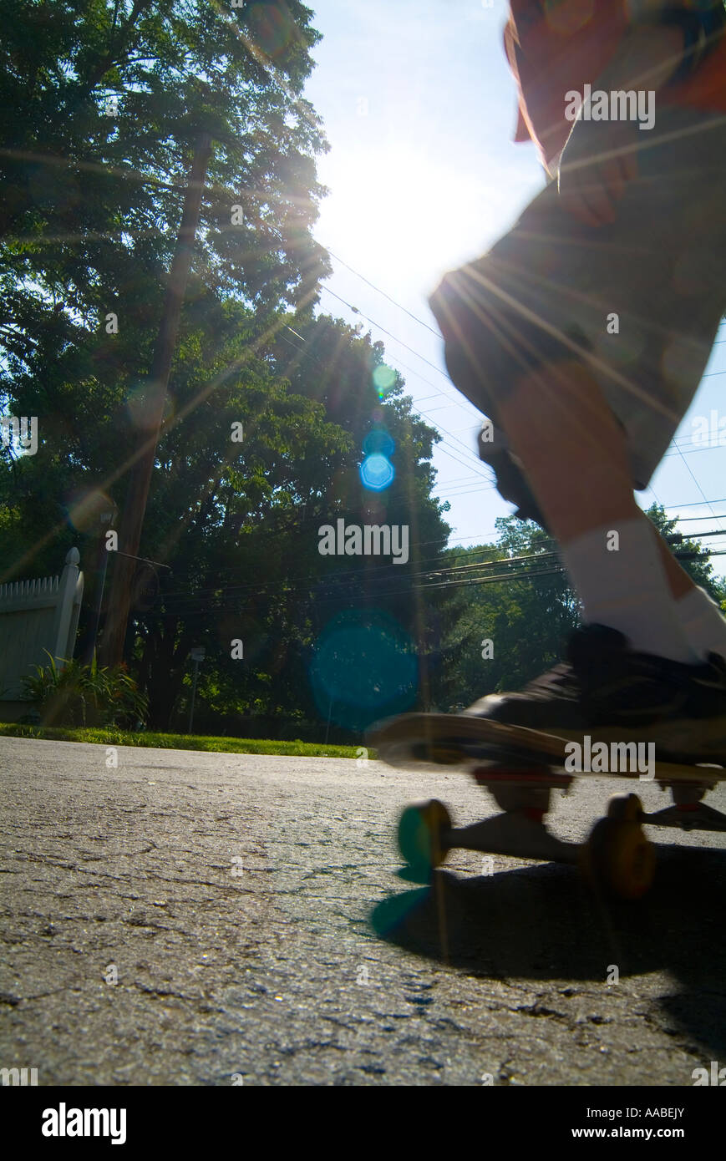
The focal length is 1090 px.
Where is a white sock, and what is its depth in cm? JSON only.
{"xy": [628, 588], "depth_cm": 83.9}
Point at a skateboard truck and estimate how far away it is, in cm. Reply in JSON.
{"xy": [533, 841], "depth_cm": 81.8}
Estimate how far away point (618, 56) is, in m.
0.866
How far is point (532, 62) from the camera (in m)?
0.904
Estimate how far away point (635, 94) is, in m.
0.866
